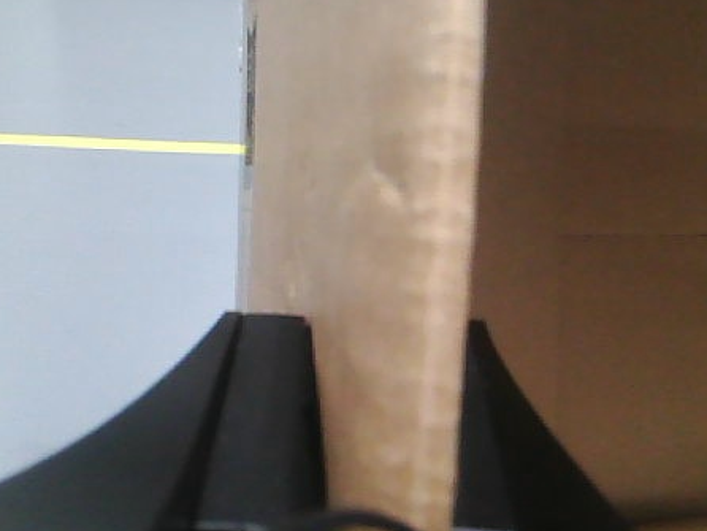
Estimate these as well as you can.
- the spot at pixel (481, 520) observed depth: 3.0 in
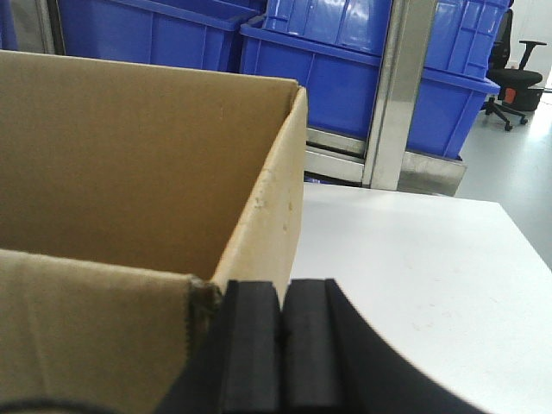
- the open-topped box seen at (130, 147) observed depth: 15.0 in
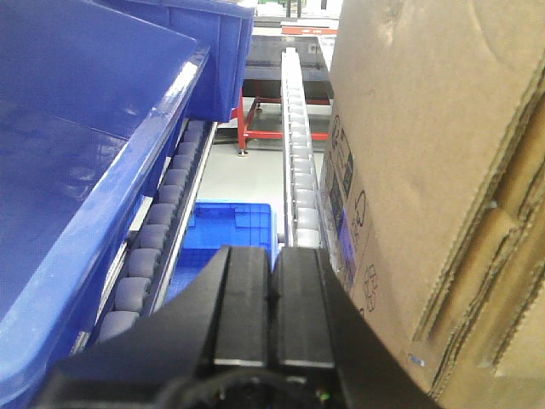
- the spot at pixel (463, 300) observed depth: 6.4 in
